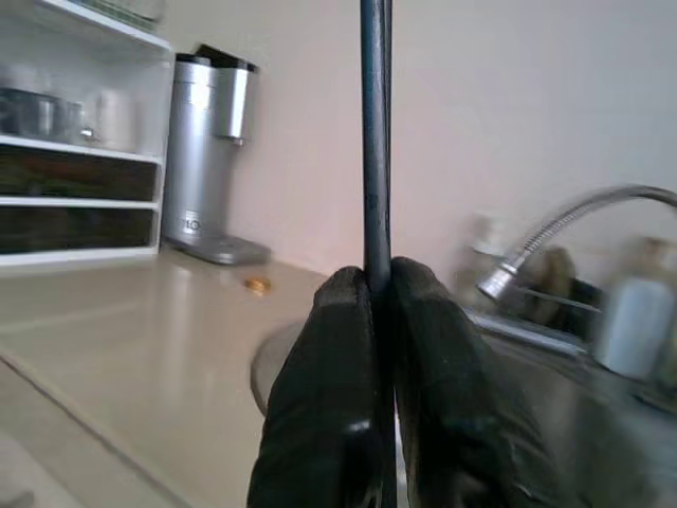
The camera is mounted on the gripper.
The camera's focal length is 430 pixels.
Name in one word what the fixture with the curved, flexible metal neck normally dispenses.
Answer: Water
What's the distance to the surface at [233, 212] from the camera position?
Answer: Roughly 36.5 inches
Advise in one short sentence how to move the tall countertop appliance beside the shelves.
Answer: Keep it upright and support it from its base with a steady grip.
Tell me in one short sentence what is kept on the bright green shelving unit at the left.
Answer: The shelving unit is white, not bright green, and it holds a metallic pot-like item and dark bins, among other things.
